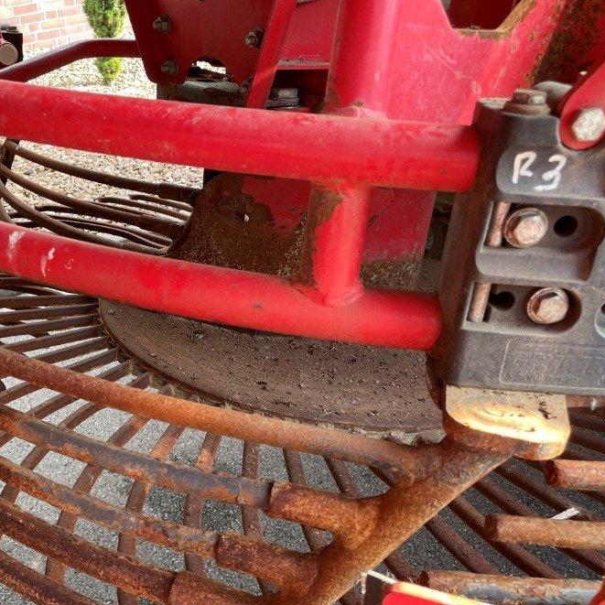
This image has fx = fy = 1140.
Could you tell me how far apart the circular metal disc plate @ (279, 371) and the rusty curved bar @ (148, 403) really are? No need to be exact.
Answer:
0.6 m
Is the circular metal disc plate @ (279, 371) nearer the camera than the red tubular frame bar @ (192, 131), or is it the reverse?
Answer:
the red tubular frame bar
